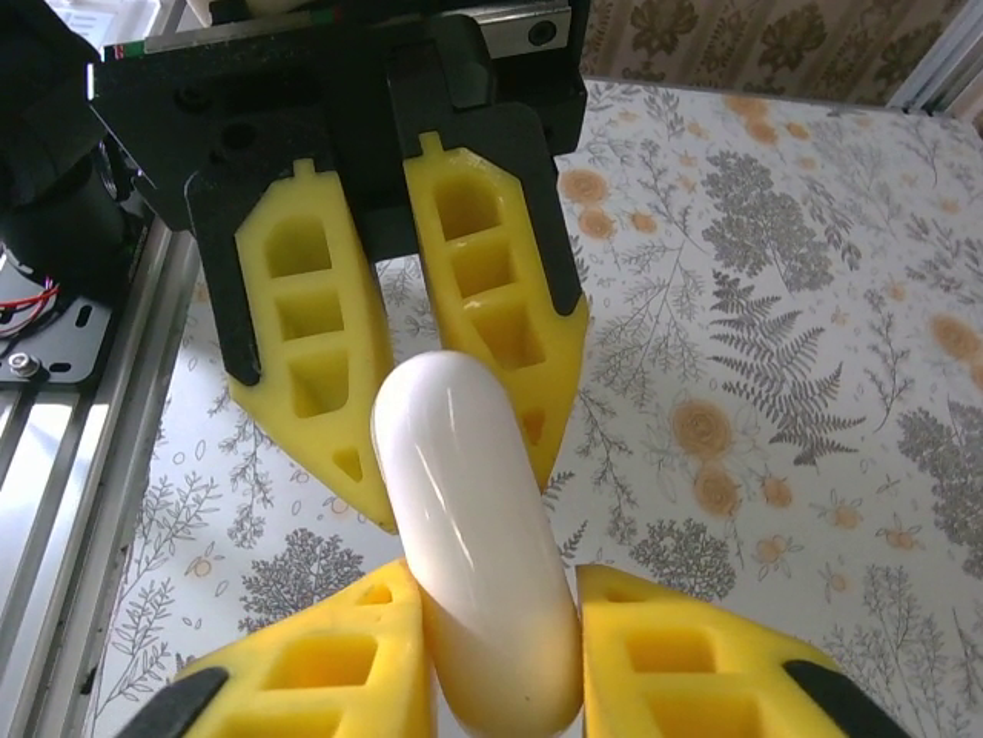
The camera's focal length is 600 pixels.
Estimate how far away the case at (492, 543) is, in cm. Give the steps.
Real size: about 2.0 cm
Endpoints: (410, 567), (551, 527)
Apparent size = sqrt((551 - 410)^2 + (567 - 527)^2) = 147 px
Distance = focal length * real size / apparent size = 600 * 2.0 / 147 = 8.2 cm
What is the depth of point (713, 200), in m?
0.492
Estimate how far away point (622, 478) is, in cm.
35.4
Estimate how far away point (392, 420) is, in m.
0.086
